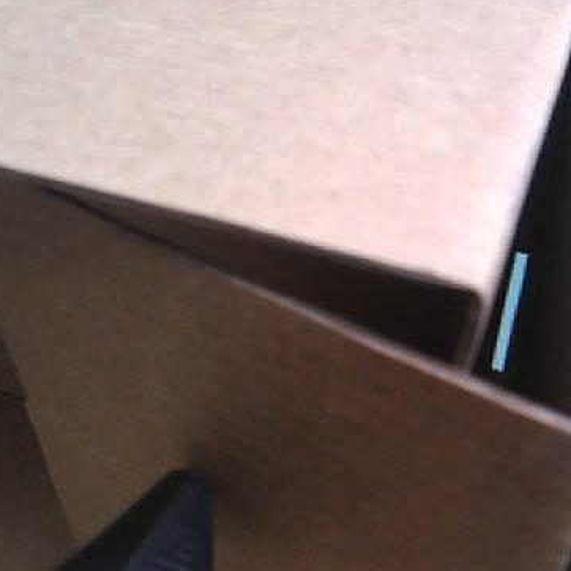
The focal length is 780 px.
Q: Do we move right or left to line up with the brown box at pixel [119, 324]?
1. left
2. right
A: 1.
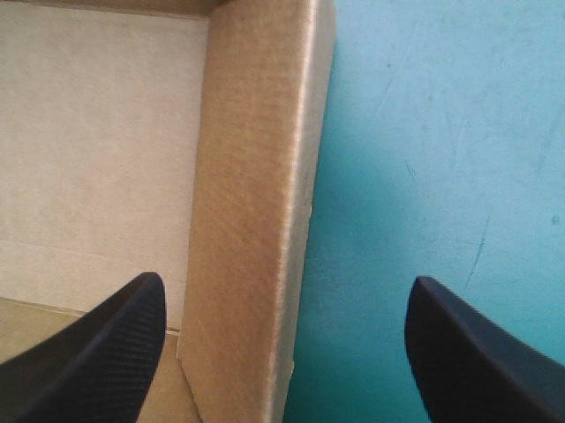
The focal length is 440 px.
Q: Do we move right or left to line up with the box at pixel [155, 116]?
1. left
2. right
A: 1.
